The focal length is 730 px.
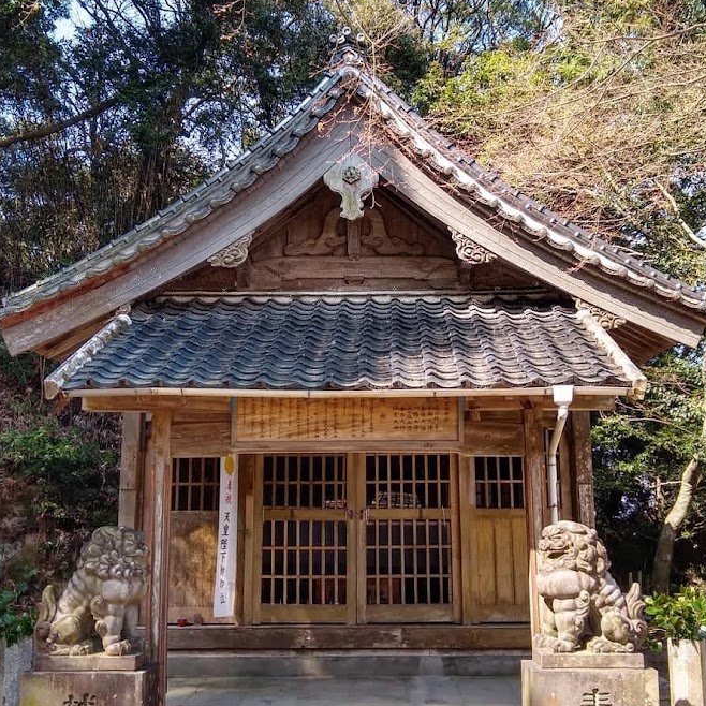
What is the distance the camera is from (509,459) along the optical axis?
903 centimetres

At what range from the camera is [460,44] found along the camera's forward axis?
18.2m

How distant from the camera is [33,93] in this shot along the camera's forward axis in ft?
57.1

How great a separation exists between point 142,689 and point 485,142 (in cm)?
1040

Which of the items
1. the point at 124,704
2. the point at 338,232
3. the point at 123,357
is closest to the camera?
the point at 124,704

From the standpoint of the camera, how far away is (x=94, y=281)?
666cm

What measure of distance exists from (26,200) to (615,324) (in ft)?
50.6

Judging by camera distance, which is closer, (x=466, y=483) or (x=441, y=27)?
(x=466, y=483)

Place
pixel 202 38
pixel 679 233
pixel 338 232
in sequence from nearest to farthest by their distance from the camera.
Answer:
pixel 338 232, pixel 679 233, pixel 202 38

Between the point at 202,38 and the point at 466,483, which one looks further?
the point at 202,38

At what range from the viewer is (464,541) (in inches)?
342

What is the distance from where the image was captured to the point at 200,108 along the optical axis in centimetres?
1796

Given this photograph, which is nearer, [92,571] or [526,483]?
[92,571]

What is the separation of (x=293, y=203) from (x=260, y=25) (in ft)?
39.4

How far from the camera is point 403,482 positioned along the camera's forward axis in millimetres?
9042

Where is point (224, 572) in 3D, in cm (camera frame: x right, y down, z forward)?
(-138, 236, 774)

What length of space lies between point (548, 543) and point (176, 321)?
3.89m

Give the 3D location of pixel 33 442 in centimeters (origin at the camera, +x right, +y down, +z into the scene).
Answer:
(-582, 164, 1322)

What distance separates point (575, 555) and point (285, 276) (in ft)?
13.5

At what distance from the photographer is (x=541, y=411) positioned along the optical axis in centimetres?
600

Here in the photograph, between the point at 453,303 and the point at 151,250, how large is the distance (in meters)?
2.94

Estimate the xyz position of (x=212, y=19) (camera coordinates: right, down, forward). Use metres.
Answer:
(-3.20, -7.60, 16.79)

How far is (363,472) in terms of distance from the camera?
8.97 metres
